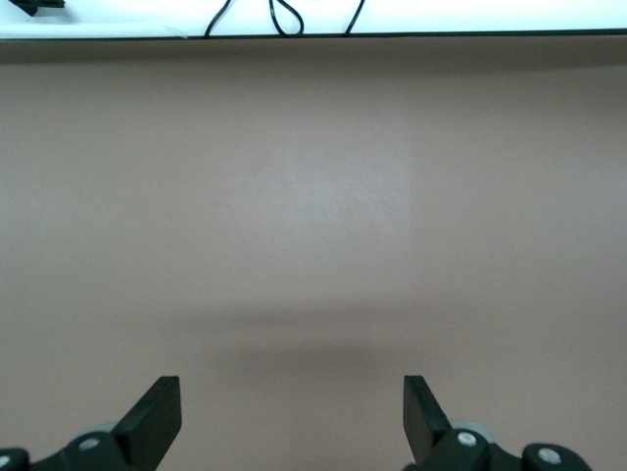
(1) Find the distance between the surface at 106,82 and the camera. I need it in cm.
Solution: Around 59.1 centimetres.
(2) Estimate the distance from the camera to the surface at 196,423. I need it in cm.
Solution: Around 58.4 centimetres.
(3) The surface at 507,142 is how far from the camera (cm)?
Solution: Around 59.4 centimetres.
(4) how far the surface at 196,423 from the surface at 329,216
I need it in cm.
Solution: Around 38.1 centimetres.
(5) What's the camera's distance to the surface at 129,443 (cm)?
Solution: Around 11.4 centimetres.
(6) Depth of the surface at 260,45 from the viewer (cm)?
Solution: Around 59.4 centimetres.
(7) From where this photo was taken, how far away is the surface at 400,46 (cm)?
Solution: Around 59.5 centimetres.
